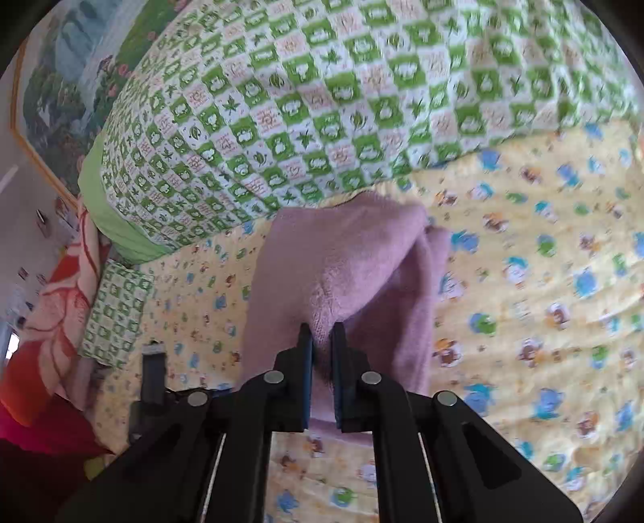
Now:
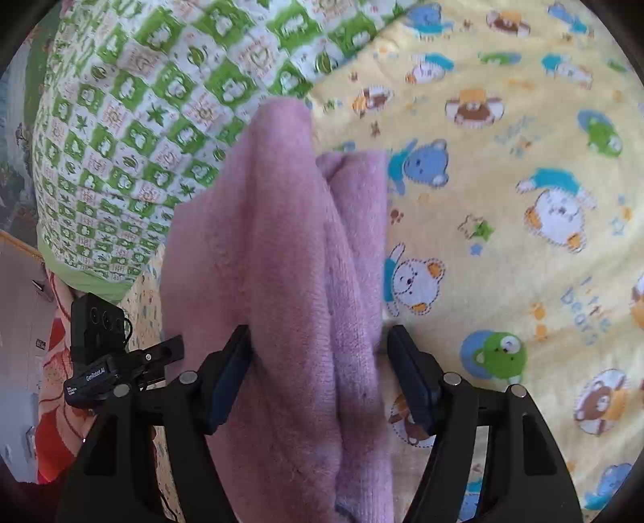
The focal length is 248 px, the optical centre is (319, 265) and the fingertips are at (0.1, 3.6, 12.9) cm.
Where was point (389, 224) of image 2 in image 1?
[447, 263]
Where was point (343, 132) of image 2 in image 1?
[427, 210]
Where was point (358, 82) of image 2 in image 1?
[442, 184]
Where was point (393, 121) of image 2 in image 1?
[456, 216]
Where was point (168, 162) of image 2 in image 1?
[291, 173]
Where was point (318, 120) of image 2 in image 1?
[414, 196]
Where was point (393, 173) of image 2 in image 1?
[452, 241]
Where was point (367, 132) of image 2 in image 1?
[442, 216]
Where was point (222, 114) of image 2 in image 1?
[352, 163]
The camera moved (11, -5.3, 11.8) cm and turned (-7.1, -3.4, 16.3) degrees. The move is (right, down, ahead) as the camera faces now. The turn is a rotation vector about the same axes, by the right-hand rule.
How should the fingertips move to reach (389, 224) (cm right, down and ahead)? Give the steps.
In image 1: (447, 263)
Lens distortion: too large to triangulate
Depth by eye ≈ 11.2 cm
Right of the camera = (x − centre x) × depth ÷ focal length = (389 − 319) × 11.2 ÷ 248 = 3.2 cm
Down from the camera = (y − centre y) × depth ÷ focal length = (224 − 265) × 11.2 ÷ 248 = -1.9 cm
Offset = (right, down, depth) − fingertips = (3.2, -1.9, 11.2) − (0.1, 3.6, 12.9) = (3.1, -5.5, -1.7) cm
Would closing now pinch that exact spot? no
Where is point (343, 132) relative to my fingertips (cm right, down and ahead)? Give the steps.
In image 1: (427, 210)
Lens distortion: too large to triangulate
Depth by eye ≈ 15.5 cm
Right of the camera ≈ 1.7 cm
Down from the camera ≈ -9.3 cm
Offset = (right, down, depth) − fingertips = (1.7, -9.3, 15.5) − (0.1, 3.6, 12.9) = (1.6, -12.9, 2.6) cm
Would closing now pinch that exact spot? no
